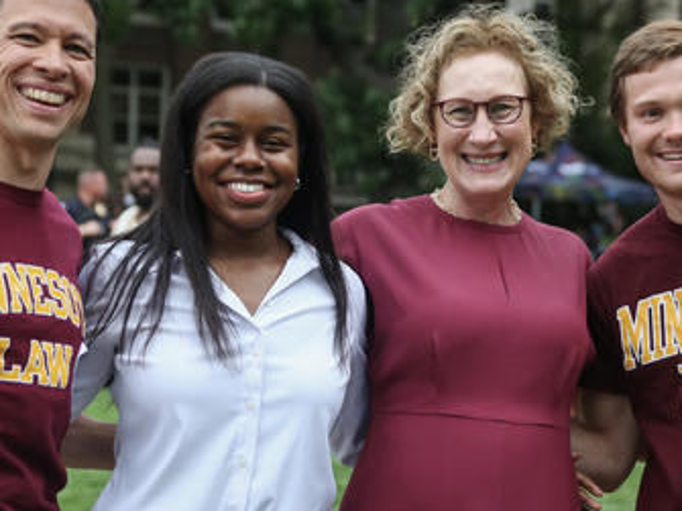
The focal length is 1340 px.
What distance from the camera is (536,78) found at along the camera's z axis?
3176 mm

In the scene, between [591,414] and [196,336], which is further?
[591,414]

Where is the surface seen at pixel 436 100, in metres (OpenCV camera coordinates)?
(0.23, -0.37, 3.18)

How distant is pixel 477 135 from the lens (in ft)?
10.1

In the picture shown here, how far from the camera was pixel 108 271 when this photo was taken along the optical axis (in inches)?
110

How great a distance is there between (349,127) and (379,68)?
69.9 inches

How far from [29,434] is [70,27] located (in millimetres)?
801

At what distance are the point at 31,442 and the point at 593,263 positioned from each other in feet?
4.60

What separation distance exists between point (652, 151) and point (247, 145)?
34.8 inches

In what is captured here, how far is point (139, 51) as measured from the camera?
32.2 m

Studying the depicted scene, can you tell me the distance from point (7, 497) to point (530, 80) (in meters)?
1.54

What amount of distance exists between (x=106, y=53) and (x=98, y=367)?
22.8 m

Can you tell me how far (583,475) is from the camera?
3154 mm

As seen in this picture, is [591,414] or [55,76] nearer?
[55,76]

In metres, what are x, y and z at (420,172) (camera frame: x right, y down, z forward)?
(1.18, -1.23, 19.85)

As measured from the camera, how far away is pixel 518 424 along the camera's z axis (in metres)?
2.87

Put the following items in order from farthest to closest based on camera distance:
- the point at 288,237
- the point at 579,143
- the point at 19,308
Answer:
the point at 579,143 > the point at 288,237 > the point at 19,308

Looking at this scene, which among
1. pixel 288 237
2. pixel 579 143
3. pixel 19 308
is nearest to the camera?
pixel 19 308

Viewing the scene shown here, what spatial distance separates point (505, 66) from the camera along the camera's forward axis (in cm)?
313

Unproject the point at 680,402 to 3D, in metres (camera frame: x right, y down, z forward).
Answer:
(0.73, 0.32, 2.83)

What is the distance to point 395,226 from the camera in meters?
3.16

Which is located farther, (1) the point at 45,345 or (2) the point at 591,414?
(2) the point at 591,414

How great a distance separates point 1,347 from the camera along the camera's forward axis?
2460 millimetres
